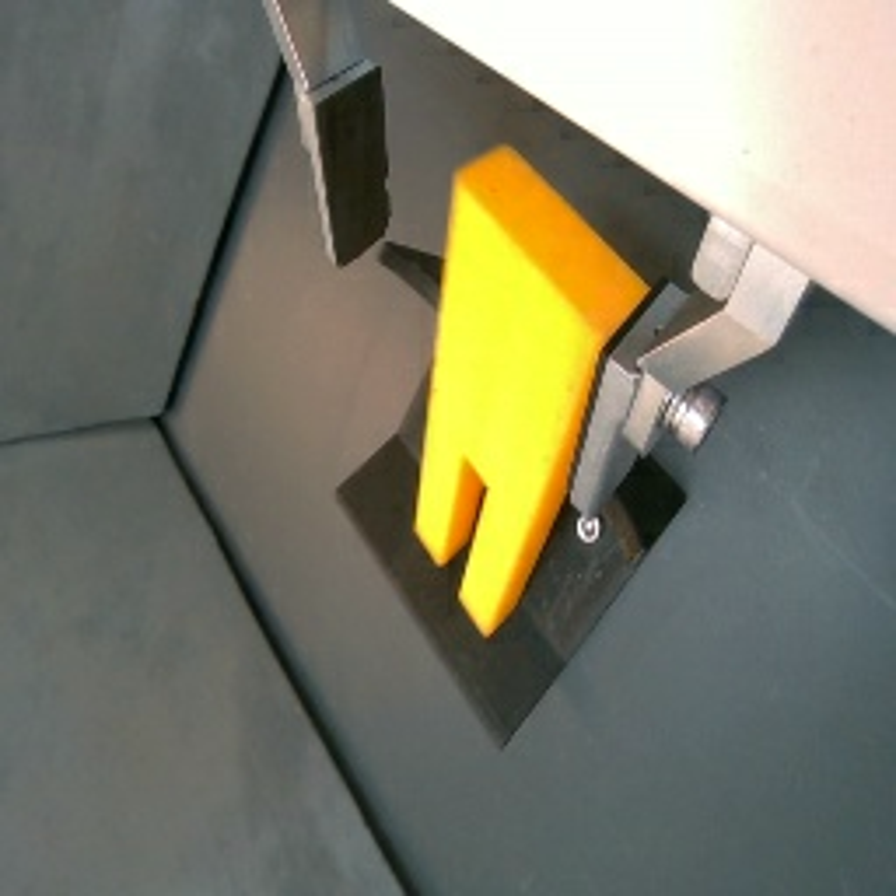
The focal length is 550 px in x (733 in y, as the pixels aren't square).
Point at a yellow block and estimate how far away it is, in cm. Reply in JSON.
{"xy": [533, 295], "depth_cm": 13.5}
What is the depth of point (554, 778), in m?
0.26
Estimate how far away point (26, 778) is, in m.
0.33
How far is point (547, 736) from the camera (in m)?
0.26
